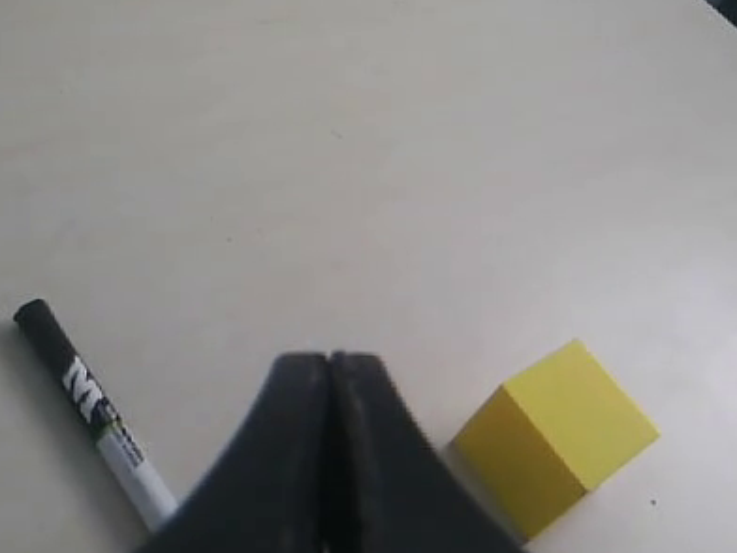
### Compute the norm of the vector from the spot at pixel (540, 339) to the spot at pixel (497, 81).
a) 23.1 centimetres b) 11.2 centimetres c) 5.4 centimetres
a) 23.1 centimetres

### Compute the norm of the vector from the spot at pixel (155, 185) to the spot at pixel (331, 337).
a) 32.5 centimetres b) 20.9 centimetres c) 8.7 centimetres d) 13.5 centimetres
d) 13.5 centimetres

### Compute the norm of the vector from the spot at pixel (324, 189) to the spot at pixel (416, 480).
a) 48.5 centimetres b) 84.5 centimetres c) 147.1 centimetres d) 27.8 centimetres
a) 48.5 centimetres

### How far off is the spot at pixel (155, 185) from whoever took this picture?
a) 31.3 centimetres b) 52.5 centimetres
b) 52.5 centimetres

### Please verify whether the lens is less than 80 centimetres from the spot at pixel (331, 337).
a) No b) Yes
b) Yes

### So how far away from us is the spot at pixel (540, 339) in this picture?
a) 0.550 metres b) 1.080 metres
a) 0.550 metres

